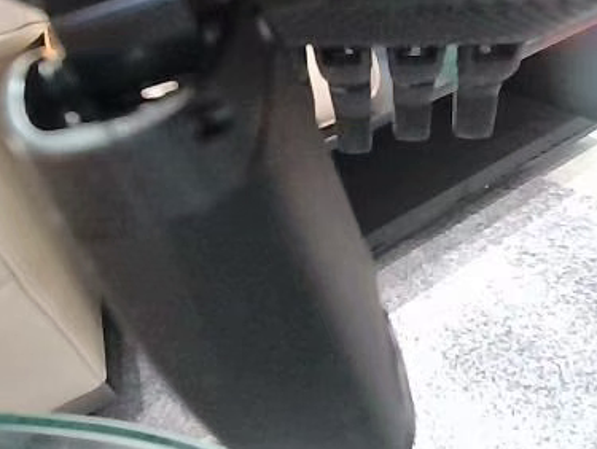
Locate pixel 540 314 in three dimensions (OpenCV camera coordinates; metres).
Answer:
(0.257, 0.096, 0.496)

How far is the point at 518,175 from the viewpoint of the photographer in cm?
68.1

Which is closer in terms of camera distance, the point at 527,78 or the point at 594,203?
the point at 594,203

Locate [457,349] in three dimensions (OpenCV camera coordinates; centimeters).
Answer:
(16.5, 12.9, 49.8)

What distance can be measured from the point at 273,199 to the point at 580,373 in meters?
0.477

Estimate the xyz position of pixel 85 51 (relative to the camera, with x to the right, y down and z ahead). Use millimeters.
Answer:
(-26, -22, 63)

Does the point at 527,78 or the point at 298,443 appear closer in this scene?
the point at 298,443

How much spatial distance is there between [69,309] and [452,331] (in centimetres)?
37.6

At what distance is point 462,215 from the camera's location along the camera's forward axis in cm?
65.1

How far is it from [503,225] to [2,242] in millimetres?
539

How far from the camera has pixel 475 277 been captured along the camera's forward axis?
56.1 centimetres

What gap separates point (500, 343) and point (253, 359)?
472 mm

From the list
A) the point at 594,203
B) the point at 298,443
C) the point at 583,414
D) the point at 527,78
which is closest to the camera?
the point at 298,443

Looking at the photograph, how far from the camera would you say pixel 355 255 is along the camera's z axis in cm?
8.8

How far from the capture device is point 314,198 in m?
0.074

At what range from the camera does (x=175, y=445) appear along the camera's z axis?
0.151 metres

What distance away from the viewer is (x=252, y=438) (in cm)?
9.0

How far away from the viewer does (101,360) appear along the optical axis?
1.671ft

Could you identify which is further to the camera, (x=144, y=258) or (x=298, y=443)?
(x=298, y=443)

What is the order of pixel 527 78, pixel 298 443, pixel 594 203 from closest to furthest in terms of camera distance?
1. pixel 298 443
2. pixel 594 203
3. pixel 527 78

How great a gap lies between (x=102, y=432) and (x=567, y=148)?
2.429 ft

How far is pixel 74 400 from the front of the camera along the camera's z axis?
20.02 inches

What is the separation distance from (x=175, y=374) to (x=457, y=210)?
627 mm
